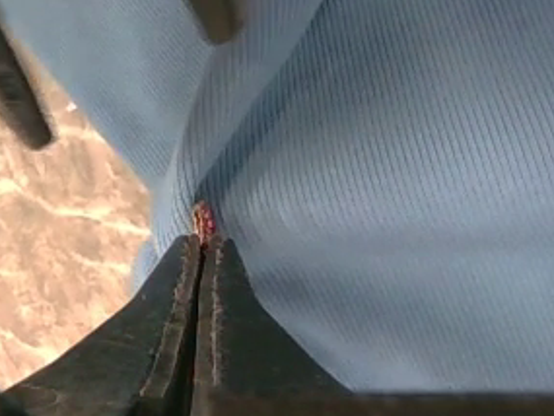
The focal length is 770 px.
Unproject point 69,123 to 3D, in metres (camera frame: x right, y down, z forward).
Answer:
(-0.073, -0.030, 0.263)

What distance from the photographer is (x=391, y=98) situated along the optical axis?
185mm

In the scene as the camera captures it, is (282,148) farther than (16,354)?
No

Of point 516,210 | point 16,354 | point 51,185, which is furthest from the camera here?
point 16,354

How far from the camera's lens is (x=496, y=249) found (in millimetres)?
187

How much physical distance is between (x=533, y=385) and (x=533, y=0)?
0.09 m

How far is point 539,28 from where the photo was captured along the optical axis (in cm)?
17.8

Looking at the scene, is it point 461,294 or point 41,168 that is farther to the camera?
point 41,168

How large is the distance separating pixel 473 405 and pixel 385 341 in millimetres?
173

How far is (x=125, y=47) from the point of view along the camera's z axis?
241 mm

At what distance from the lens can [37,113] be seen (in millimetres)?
132

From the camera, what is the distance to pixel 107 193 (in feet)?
0.85

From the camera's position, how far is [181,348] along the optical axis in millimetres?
93

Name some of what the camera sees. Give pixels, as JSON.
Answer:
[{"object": "tiny reddish-gold brooch", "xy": [205, 222]}]

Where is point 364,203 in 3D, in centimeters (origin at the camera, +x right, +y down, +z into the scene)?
(2.1, -0.1, 18.8)

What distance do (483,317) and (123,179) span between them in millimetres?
125

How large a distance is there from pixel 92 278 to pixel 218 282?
0.531 feet

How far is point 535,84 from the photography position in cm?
17.7
